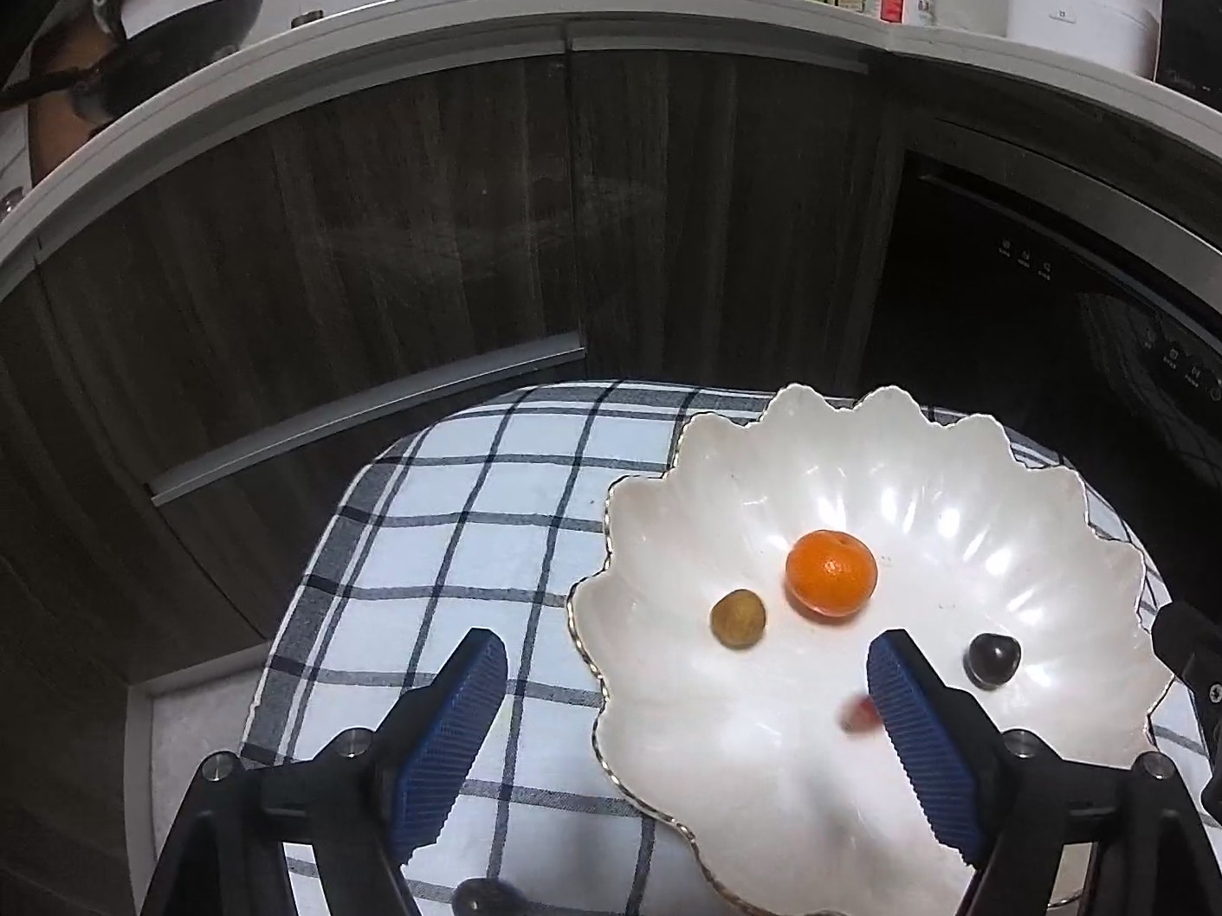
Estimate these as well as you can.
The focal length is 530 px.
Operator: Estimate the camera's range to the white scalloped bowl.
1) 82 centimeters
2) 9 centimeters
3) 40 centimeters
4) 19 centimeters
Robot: 4)
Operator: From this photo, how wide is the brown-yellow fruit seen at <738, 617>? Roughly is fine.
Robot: 3 centimeters
